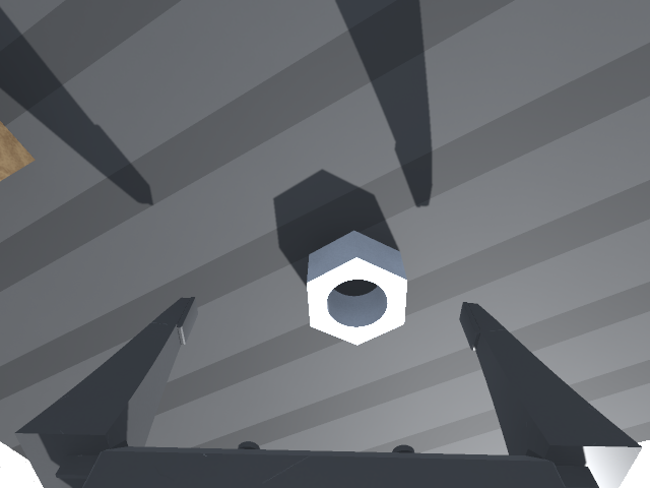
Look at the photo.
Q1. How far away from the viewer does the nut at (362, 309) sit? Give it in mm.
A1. Somewhere near 186 mm.

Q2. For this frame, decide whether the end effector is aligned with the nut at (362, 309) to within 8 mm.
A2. no

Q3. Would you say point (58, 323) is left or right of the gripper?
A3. Left.

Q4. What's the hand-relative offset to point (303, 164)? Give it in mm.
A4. The move is 10 mm left, 48 mm up and 25 mm forward.

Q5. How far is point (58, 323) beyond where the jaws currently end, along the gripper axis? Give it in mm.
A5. Around 27 mm forward.

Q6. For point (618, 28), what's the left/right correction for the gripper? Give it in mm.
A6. From here, 92 mm right.

